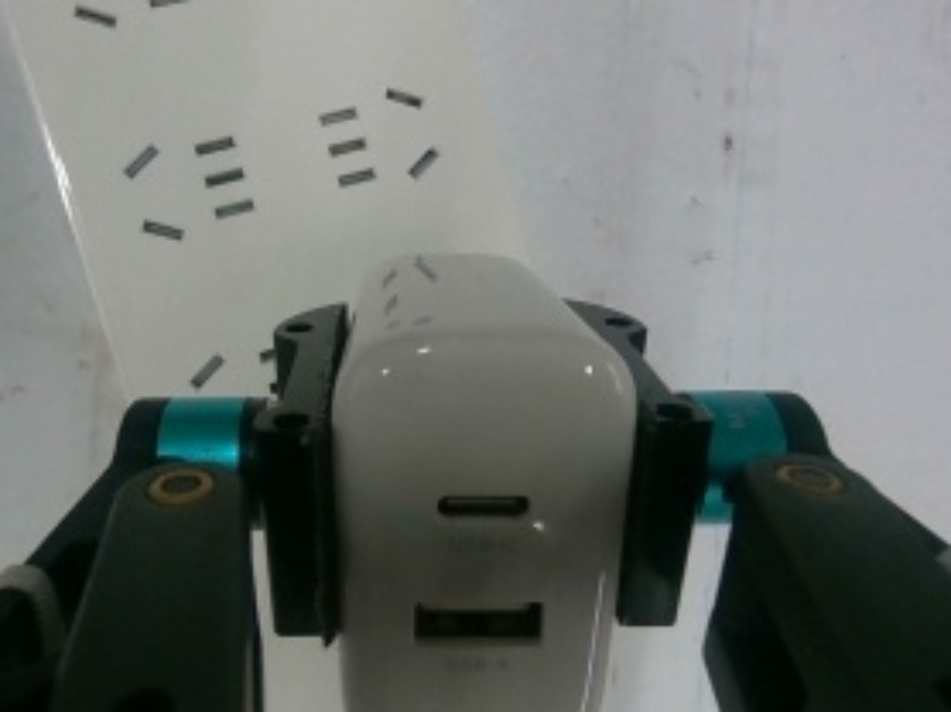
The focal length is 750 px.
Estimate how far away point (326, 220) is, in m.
0.149
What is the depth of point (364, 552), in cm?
8.6
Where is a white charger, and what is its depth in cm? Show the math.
Pixel: (487, 388)
Endpoints: (340, 510), (624, 510)
Size in the image = 624 − 340 = 284 px
Physical size ≈ 3.2 cm
Depth = focal length × physical size ÷ size in the image = 750 × 3.2 ÷ 284 = 8.5 cm
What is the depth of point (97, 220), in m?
0.140
